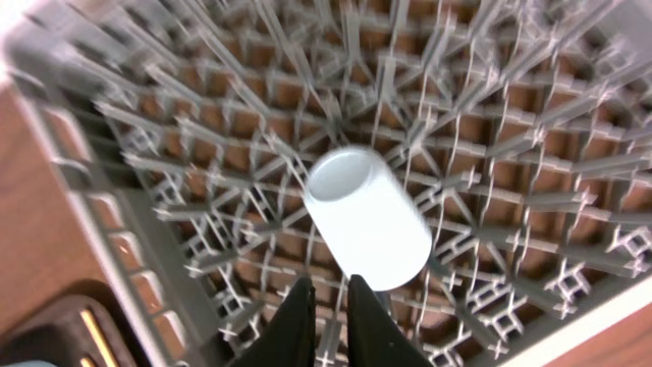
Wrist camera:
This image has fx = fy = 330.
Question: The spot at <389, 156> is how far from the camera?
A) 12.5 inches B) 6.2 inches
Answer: A) 12.5 inches

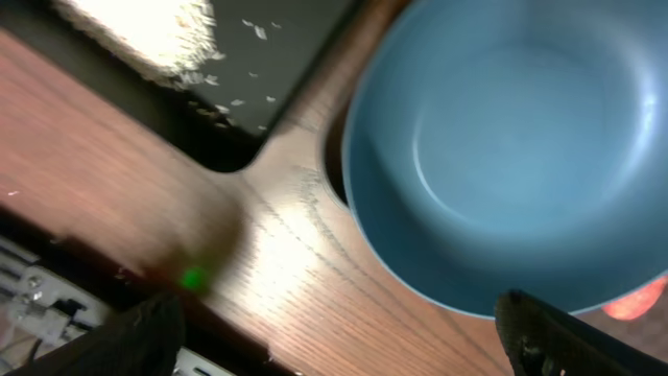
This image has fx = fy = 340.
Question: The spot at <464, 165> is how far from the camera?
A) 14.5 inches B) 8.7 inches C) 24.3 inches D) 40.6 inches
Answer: B) 8.7 inches

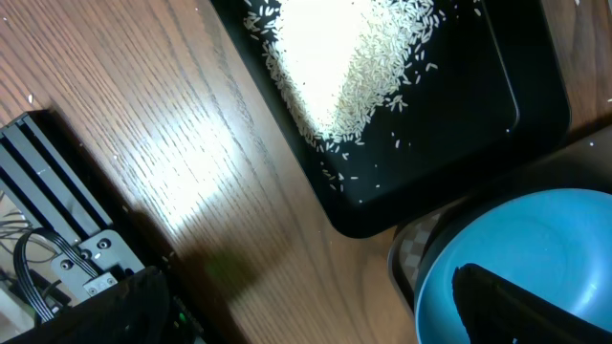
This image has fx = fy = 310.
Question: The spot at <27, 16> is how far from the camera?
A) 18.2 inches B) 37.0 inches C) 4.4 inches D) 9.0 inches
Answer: D) 9.0 inches

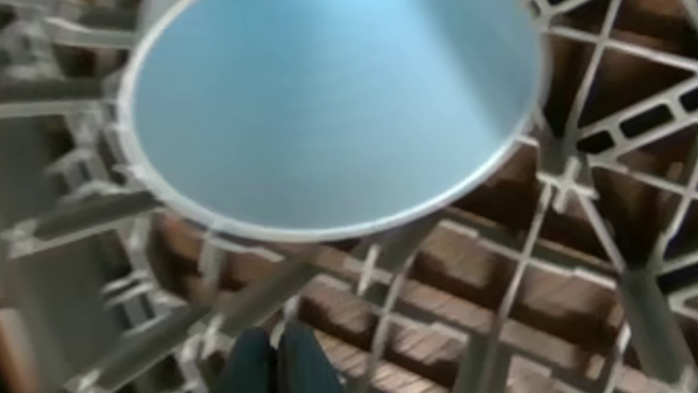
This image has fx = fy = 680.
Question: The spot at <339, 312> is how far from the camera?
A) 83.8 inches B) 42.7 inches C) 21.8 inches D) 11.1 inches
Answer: D) 11.1 inches

